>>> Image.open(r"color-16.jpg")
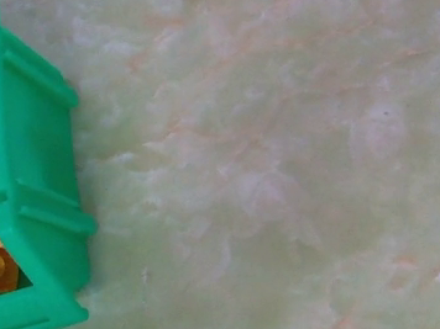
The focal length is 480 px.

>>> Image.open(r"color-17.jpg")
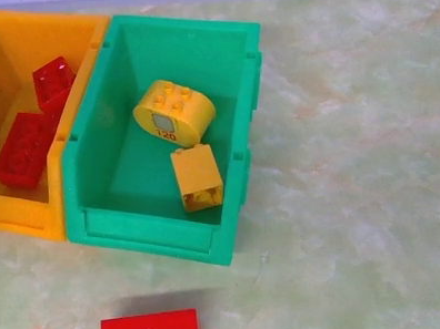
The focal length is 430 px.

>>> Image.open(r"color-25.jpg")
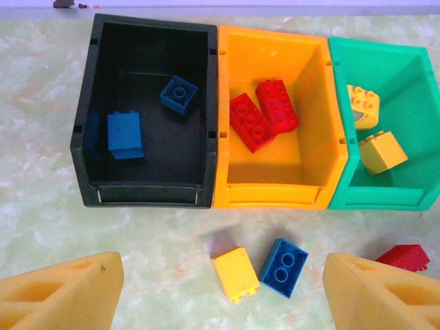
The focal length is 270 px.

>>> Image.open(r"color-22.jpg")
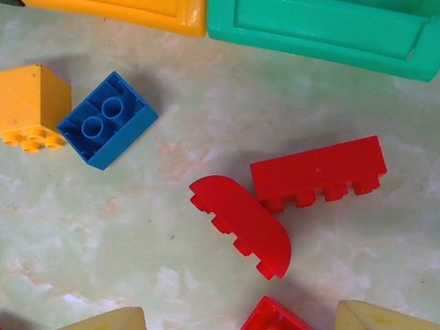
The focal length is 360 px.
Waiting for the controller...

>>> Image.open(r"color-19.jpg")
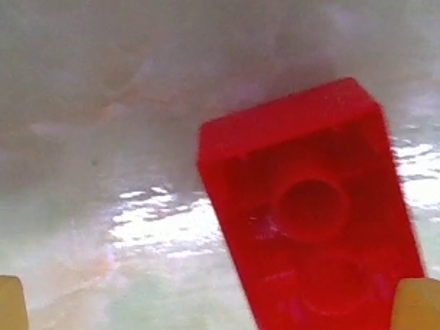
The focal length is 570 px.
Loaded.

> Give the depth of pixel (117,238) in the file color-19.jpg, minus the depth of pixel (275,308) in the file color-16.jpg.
-12.5 centimeters
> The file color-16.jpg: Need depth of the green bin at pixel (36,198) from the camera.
24.7 centimeters
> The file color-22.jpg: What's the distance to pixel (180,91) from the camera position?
22.9 centimeters
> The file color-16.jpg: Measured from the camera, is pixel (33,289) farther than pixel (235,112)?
no
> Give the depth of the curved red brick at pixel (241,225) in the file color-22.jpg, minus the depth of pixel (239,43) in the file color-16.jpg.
-13.6 centimeters
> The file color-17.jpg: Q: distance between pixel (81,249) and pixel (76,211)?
5.2 centimeters
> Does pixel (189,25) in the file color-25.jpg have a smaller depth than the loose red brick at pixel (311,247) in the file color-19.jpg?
no
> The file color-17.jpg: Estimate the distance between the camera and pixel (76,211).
29.4 centimeters
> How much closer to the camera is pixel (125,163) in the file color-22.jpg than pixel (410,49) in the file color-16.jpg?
4.6 centimeters
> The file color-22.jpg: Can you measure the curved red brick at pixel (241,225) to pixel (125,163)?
9.1 centimeters
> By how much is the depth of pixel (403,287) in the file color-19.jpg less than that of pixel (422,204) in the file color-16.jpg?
15.0 centimeters
